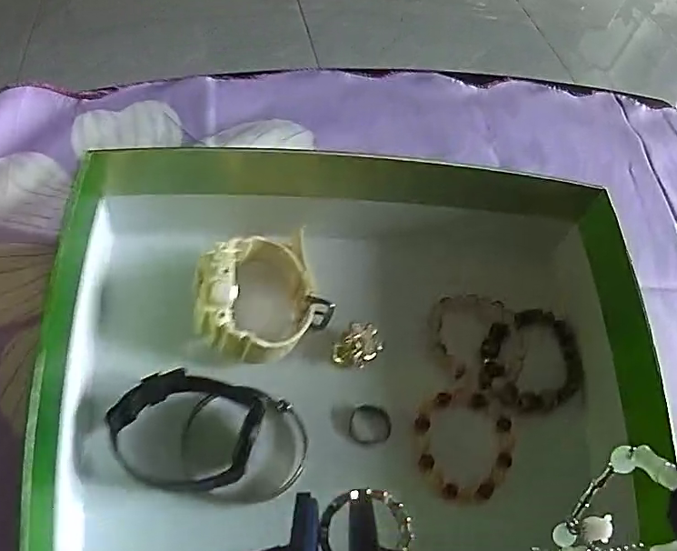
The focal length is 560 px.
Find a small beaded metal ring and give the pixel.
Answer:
(376,513)

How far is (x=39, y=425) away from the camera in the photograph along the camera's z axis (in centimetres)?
18.4

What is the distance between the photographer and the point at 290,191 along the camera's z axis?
28.5 centimetres

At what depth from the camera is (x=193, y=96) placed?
36.8 centimetres

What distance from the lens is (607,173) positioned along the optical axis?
403mm

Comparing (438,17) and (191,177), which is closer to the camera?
(191,177)

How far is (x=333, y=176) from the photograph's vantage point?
27.6 cm

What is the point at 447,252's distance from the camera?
1.074ft

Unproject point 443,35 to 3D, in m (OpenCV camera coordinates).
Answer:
(0.234, -0.552, 1.182)

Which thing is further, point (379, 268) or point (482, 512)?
point (379, 268)

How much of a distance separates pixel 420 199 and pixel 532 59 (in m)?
1.11

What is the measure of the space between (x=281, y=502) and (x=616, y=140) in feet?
1.28

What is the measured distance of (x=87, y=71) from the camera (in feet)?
3.20

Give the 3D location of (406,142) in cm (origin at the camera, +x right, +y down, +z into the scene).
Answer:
(4.6, -9.2, 37.7)

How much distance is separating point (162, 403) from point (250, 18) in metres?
1.06

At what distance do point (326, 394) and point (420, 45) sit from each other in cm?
105.0

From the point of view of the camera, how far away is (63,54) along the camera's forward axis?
1.00 m

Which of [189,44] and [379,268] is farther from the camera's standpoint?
[189,44]
